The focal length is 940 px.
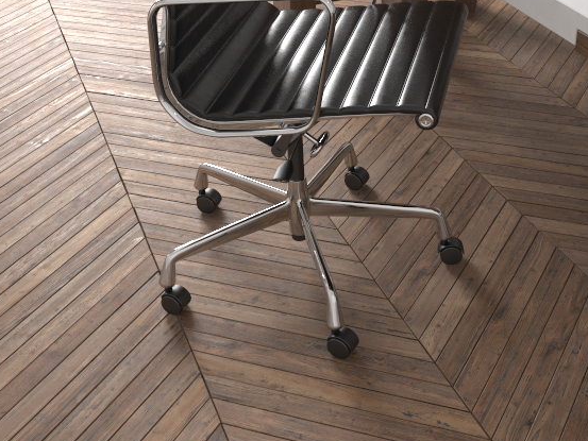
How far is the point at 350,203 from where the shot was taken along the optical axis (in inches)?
83.5

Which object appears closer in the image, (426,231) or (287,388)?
(287,388)

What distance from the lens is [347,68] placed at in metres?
1.82

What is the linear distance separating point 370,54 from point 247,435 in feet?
2.53

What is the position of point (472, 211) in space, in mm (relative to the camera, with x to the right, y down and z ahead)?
(447, -22, 2343)

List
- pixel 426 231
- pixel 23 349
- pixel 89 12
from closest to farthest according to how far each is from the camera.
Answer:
pixel 23 349 → pixel 426 231 → pixel 89 12

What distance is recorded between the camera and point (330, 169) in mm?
2270

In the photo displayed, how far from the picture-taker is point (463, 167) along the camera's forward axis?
99.2 inches

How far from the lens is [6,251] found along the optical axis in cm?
230

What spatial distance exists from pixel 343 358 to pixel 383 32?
678 mm

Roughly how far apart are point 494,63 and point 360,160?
76 cm

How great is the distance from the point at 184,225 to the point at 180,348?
45 centimetres

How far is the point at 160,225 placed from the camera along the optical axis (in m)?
2.36

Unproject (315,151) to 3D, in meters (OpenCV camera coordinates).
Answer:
(0.04, -0.13, 1.78)

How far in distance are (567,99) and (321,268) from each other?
4.11 feet

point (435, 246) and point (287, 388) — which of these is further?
point (435, 246)

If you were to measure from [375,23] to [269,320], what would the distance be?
2.22 feet

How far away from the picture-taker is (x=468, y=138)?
2.65 m

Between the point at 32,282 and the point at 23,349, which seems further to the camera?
the point at 32,282

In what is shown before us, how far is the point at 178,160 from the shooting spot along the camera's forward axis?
2616mm

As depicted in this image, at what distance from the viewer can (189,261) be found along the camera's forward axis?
223cm

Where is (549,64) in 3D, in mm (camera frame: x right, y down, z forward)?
(833, -509, 3020)

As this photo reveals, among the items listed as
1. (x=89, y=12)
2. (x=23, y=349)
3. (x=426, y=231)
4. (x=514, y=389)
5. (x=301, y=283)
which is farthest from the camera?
(x=89, y=12)
